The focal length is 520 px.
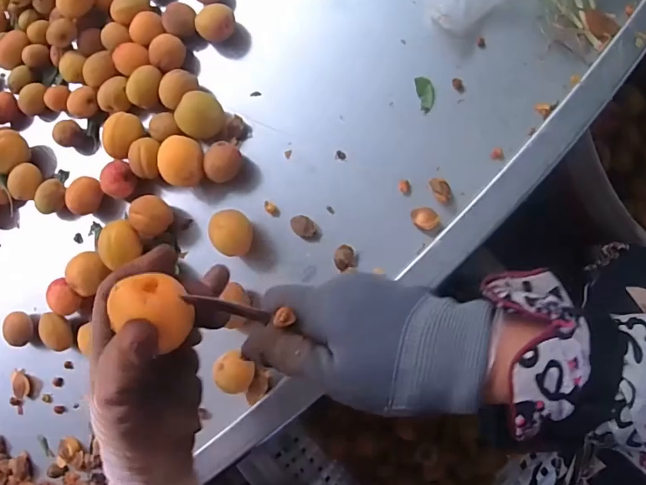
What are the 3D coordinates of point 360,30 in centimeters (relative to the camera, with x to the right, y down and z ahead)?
(4.0, -19.2, 44.1)

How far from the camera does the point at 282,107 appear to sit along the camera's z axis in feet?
1.471

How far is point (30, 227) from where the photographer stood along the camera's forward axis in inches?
19.87

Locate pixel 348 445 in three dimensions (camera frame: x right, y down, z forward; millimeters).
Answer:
(44, 290, 702)

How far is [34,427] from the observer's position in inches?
18.19

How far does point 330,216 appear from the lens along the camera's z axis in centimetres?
42.5

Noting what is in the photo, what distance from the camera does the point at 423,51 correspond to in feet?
1.389

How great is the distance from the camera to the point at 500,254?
1.683 ft

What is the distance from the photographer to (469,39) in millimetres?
416

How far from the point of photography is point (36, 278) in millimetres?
490

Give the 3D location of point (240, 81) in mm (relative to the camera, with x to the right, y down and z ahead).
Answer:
(-73, -151, 463)

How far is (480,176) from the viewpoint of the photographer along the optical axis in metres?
0.404
